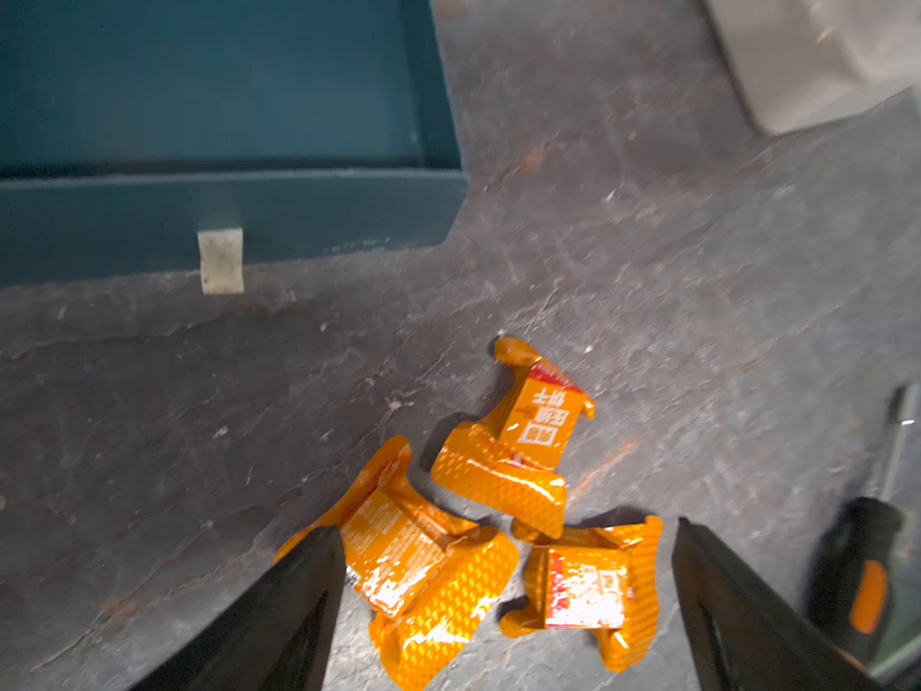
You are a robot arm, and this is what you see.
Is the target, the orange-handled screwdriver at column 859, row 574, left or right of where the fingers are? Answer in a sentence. The orange-handled screwdriver at column 859, row 574 is positioned to the gripper's right.
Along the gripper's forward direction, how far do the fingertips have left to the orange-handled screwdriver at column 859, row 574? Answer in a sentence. Measured along the approach axis, the fingertips are short of the orange-handled screwdriver at column 859, row 574 by 85 millimeters.
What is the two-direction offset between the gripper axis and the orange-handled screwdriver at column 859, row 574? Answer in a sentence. In gripper coordinates, pointing the fingers straight at the orange-handled screwdriver at column 859, row 574 calls for a shift of 217 millimeters right and 138 millimeters down.
